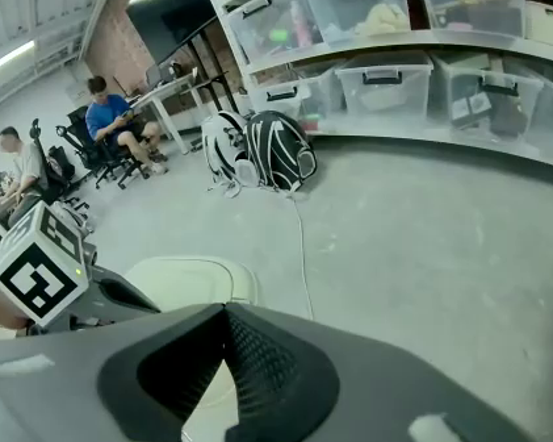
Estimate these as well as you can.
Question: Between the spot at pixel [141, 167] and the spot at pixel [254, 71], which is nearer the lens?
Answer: That's the spot at pixel [254, 71].

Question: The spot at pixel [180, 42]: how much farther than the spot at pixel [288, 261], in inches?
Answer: By about 15.7 inches.

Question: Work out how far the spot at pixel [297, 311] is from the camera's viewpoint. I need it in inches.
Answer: About 25.0 inches from the camera.

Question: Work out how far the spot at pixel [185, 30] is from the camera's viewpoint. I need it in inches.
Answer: Around 42.4 inches.

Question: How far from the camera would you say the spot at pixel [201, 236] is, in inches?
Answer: It's 39.1 inches away.

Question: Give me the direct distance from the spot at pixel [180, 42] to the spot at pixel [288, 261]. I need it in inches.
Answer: About 73.9 inches.

